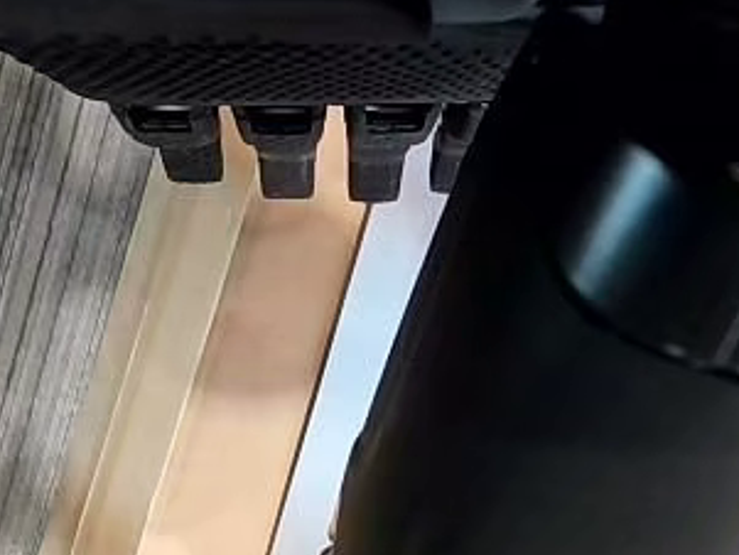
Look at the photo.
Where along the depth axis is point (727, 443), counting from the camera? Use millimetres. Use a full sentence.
The image puts point (727, 443) at a depth of 68 mm.

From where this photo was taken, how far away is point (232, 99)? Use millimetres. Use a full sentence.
The z-distance from the camera to point (232, 99) is 105 mm.

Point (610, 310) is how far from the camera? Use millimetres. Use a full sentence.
Point (610, 310) lies at roughly 63 mm from the camera.

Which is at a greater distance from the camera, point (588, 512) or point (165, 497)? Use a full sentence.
Seen from the camera, of point (588, 512) and point (165, 497) the further one is point (165, 497).

